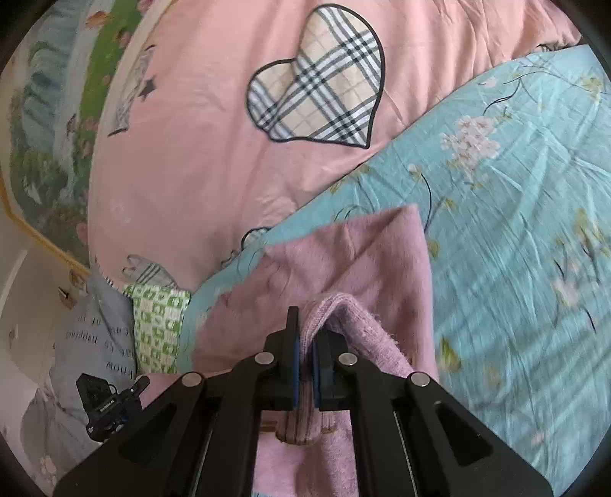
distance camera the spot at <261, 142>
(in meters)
Roughly 0.275m from the viewpoint.
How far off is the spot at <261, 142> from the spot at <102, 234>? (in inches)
Roughly 17.4in in a straight line.
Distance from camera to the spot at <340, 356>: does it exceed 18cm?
No.
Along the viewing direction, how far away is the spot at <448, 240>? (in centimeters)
Roughly 17.3cm from the viewpoint.
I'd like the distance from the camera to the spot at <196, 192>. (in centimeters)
32.7cm or so.
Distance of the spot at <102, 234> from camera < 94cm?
Yes.
